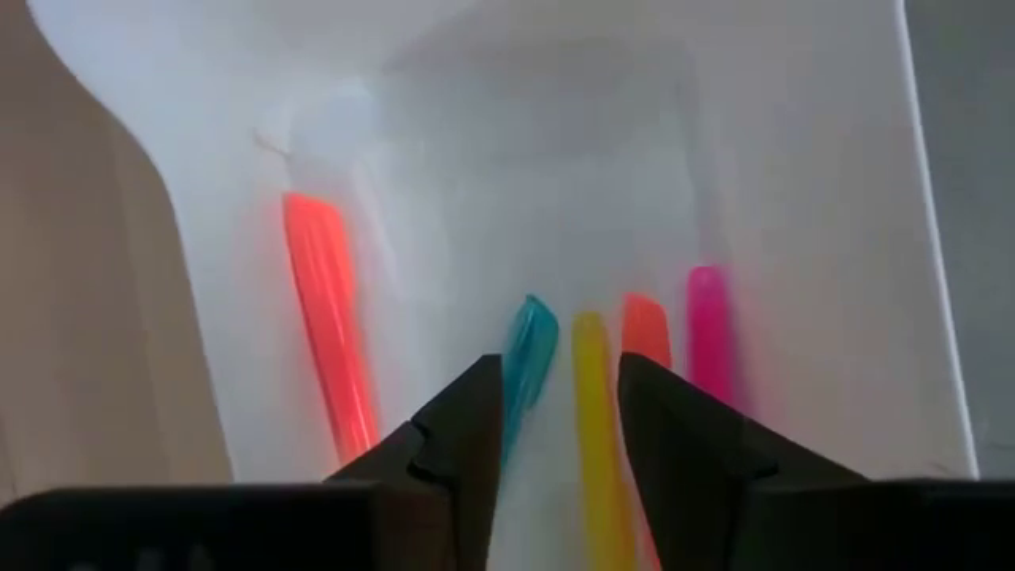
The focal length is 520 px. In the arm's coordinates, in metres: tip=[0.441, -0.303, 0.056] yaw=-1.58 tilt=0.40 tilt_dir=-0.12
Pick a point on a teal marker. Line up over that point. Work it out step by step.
Teal marker: pixel (528, 352)
Where the gripper would land: (543, 354)
Gap right in the picture ≈ -0.004 m
Gap up in the picture ≈ 0.000 m
Picture right, in the arm's axes = (cos(yaw), sin(yaw)) = (cos(-1.58), sin(-1.58)) = (-0.009, -1.000)
Picture up, in the arm's axes = (-sin(yaw), cos(yaw)) = (1.000, -0.009)
Move = gap right × picture right + gap up × picture up = -0.004 × (-0.009, -1.000) + 0.000 × (1.000, -0.009) = (0.000, 0.004) m
New position = tip + move = (0.441, -0.303) + (0.000, 0.004) = (0.441, -0.299) m
Length of the move = √(0.000² + 0.004²) = 0.004 m
Lined up before moving (within 0.02 m)? 0.004 < 0.02, so yes
